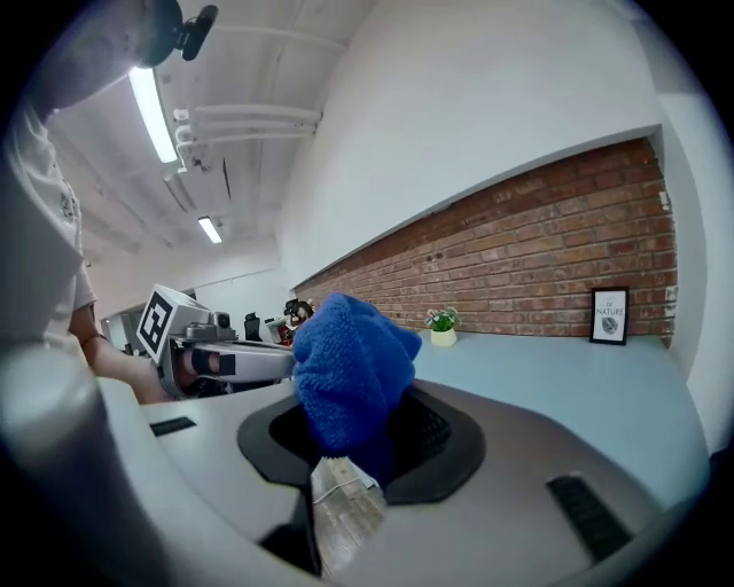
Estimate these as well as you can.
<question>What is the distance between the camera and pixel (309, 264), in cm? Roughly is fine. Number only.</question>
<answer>247</answer>
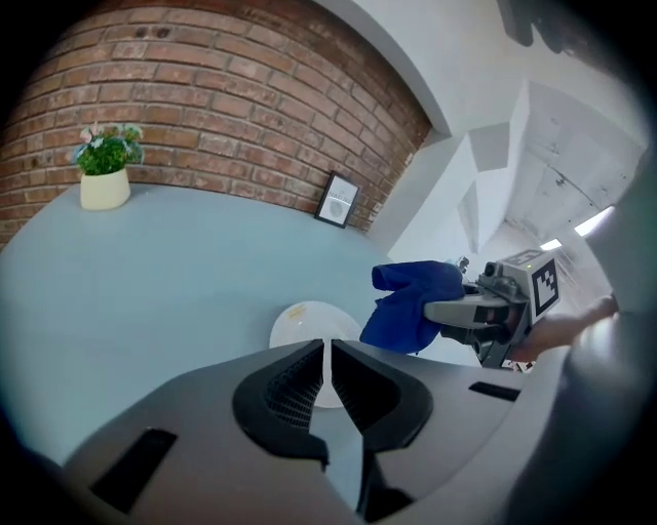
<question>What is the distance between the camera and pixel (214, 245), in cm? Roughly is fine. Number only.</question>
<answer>27</answer>
